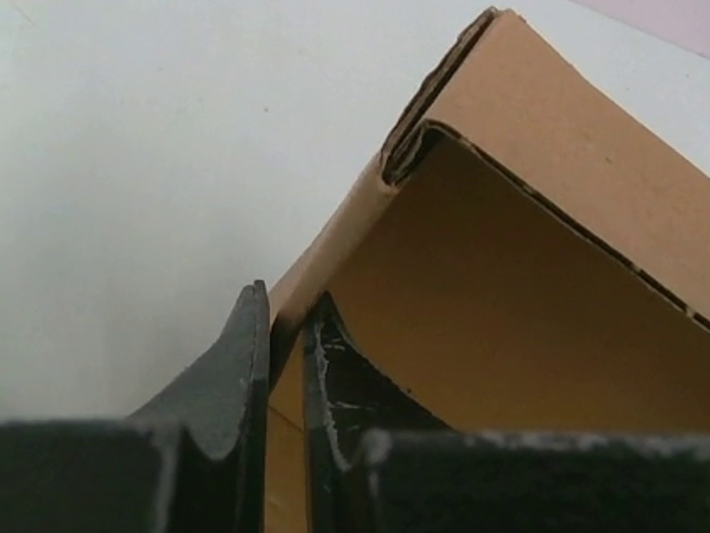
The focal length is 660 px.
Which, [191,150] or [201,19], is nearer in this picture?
[191,150]

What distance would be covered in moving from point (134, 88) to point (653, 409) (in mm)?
257

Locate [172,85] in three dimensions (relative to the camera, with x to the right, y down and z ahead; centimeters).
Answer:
(-9.3, -9.2, 32.3)

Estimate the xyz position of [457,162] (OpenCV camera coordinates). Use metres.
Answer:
(0.025, -0.025, 0.161)

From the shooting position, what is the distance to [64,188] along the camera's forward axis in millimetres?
269

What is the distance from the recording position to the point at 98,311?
0.252m

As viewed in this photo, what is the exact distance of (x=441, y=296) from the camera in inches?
7.24

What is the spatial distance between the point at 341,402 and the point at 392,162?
44mm

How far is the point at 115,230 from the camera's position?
0.891 ft

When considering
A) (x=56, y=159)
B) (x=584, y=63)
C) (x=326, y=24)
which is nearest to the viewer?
(x=56, y=159)

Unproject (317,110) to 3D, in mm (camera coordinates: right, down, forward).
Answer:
(-21, -88, 367)

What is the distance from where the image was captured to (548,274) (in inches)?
6.96

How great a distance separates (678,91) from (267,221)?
0.458 m

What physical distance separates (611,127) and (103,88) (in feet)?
0.804

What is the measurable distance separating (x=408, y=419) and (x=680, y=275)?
64mm

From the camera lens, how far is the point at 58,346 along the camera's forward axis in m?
0.238

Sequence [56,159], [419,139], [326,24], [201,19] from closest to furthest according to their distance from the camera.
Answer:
[419,139], [56,159], [201,19], [326,24]

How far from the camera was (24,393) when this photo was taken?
0.740 feet

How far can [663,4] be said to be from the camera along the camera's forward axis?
609 millimetres

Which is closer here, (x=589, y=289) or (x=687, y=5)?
(x=589, y=289)

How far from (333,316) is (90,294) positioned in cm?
16.2

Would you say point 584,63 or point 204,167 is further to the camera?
point 584,63

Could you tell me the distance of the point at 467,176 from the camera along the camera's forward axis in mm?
164
